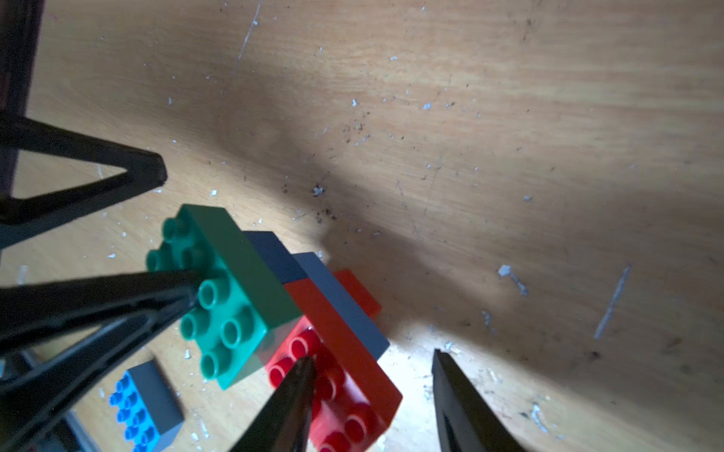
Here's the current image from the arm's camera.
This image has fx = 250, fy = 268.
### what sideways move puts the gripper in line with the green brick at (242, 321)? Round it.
4 cm to the left

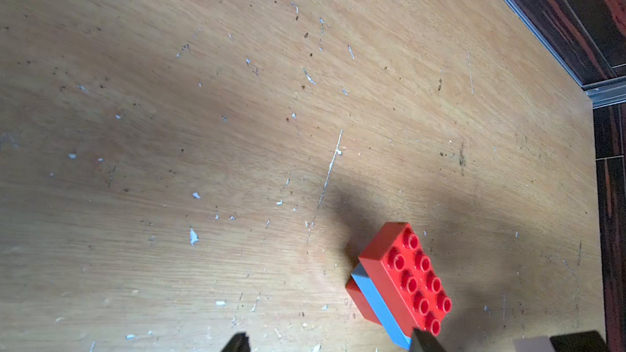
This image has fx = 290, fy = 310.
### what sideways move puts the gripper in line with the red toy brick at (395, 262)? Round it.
4 cm to the right

